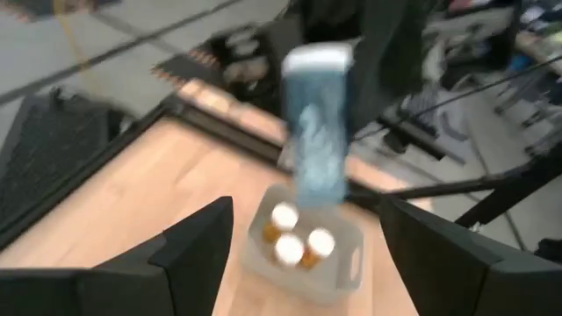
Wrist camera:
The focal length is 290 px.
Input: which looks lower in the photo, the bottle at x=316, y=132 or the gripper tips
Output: the gripper tips
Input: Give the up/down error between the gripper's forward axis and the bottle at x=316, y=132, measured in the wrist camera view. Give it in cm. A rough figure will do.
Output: up: 3 cm
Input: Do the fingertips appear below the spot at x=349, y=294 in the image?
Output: no
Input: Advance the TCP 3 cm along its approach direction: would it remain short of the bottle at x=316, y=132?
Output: no
